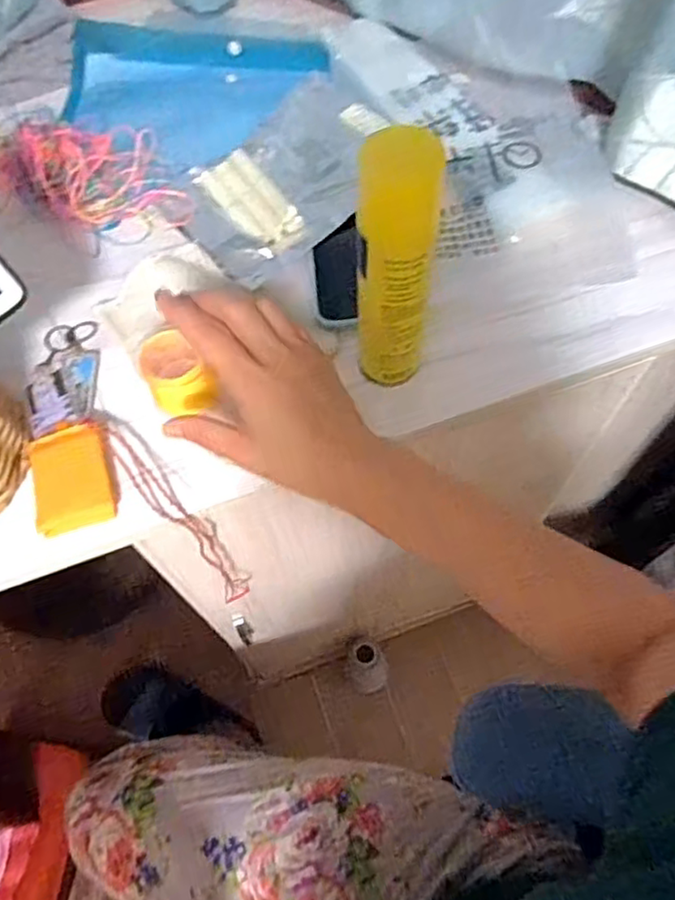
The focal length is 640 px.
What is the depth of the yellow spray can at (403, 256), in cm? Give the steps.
Edges: (404, 124), (394, 386)
Real size ≈ 15.6 cm
Apparent size = √((404 - 394)² + (386 - 124)²) = 262 px
Depth = focal length × real size / apparent size = 640 × 15.6 / 262 = 38.1 cm
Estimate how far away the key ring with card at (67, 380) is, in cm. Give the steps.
Edges: (56, 325), (56, 430)
Real size ≈ 7.7 cm
Apparent size = 430 - 325 = 105 px
Depth = focal length × real size / apparent size = 640 × 7.7 / 105 = 46.9 cm
